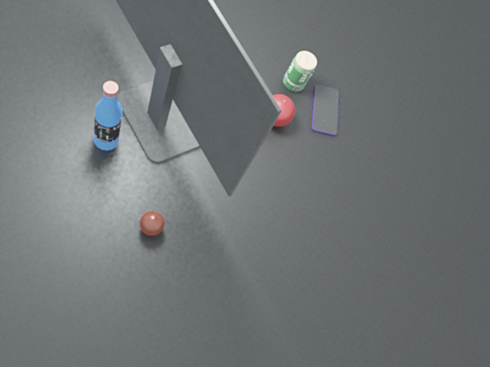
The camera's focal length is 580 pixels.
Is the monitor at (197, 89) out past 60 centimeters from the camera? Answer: yep
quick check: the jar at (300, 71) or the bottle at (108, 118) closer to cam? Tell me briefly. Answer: The bottle.
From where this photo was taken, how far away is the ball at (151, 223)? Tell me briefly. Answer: 130 centimeters or so.
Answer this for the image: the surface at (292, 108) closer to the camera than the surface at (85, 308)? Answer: nope
